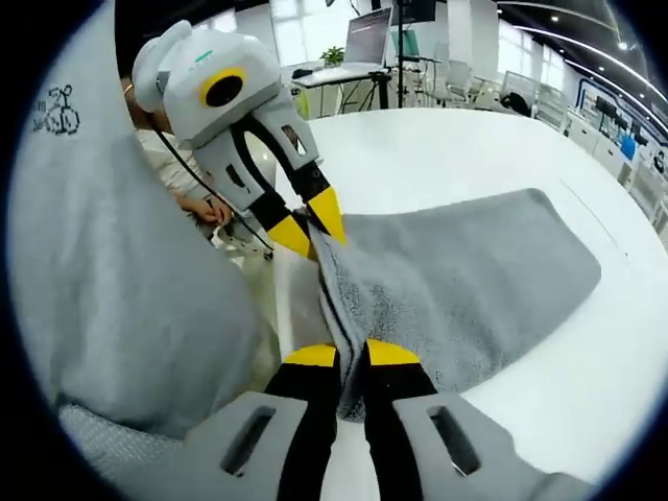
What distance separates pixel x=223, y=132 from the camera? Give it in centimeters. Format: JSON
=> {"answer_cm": 12.9}
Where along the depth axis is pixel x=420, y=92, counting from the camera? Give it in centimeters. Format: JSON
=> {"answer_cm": 237.8}
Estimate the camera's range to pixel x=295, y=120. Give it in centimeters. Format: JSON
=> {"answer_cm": 14.4}
